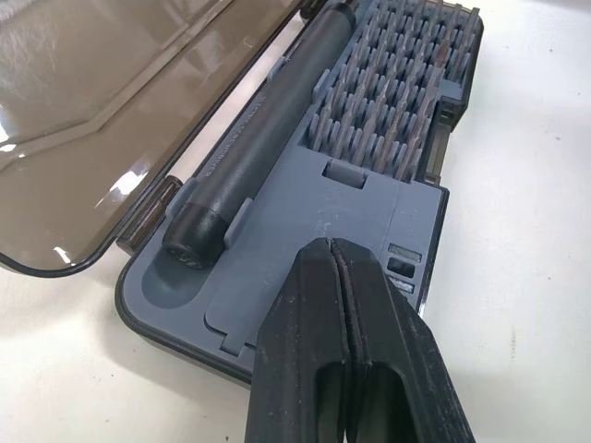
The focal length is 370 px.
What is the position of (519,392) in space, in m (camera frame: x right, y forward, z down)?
(0.062, 0.099, 0.047)

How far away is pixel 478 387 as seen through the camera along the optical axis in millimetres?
99

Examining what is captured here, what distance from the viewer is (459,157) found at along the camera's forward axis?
0.462 ft

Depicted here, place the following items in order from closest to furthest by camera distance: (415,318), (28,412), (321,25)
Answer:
(415,318) → (28,412) → (321,25)

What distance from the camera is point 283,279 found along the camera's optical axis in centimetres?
10.0

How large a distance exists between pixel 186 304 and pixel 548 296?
0.366ft

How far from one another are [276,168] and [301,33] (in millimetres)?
76

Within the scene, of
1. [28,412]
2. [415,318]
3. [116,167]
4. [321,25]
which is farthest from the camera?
[321,25]

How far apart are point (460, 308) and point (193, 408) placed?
8.0 centimetres

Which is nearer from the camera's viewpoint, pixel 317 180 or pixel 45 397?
pixel 45 397

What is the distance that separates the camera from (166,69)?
140 millimetres

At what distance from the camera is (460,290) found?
0.113m

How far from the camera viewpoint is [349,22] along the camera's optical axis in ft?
0.519

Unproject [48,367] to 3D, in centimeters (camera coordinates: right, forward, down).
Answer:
(-6.4, 9.4, 3.8)

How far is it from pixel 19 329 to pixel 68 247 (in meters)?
0.024

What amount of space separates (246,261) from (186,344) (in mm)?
26

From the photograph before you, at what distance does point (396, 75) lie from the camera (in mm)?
151

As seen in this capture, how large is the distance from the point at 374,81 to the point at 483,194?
61 millimetres

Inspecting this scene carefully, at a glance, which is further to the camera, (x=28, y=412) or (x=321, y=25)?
(x=321, y=25)

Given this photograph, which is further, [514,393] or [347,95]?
[347,95]

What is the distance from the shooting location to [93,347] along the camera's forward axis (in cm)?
9.6

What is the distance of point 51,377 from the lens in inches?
3.64

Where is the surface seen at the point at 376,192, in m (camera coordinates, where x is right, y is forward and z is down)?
(0.026, 0.117, -0.010)
